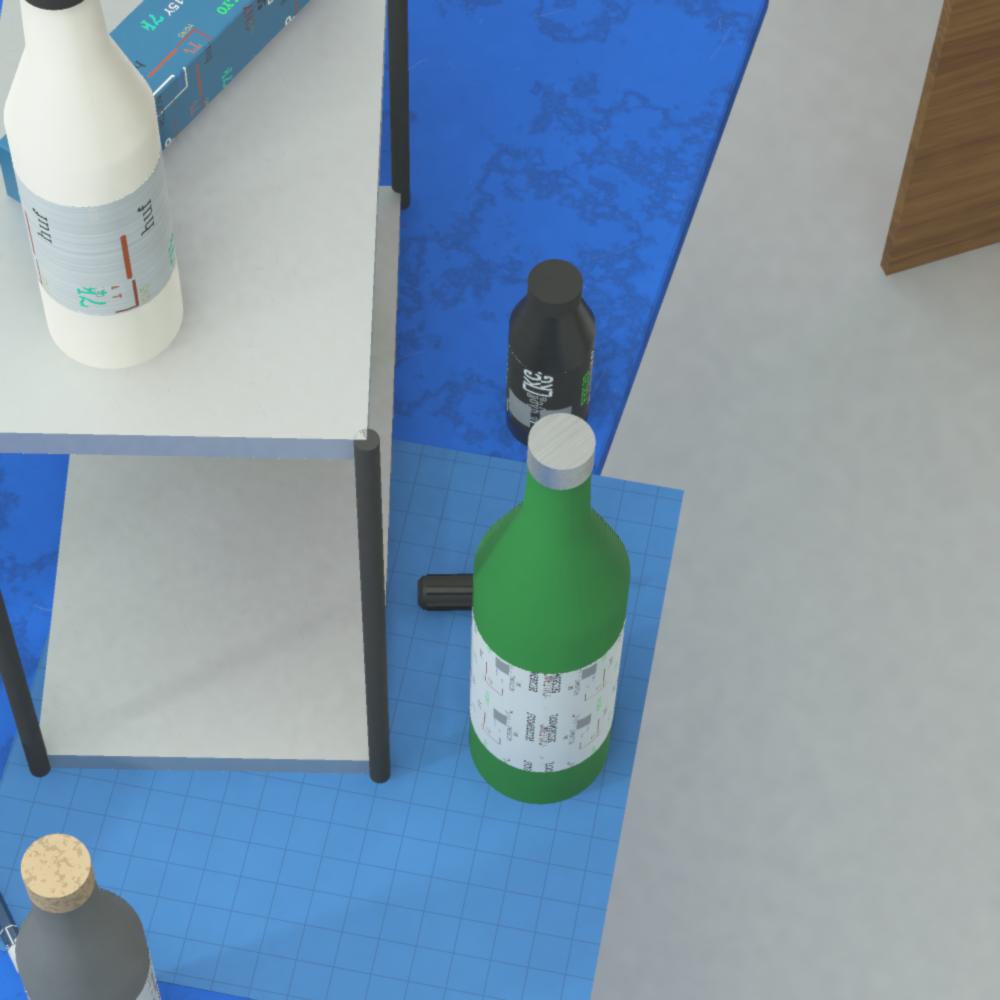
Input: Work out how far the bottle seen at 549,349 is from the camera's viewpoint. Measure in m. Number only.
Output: 1.5
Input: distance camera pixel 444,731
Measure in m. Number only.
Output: 1.4
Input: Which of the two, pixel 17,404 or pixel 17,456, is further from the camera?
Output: pixel 17,456
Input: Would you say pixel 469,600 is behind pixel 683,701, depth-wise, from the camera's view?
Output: No
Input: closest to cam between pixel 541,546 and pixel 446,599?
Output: pixel 541,546
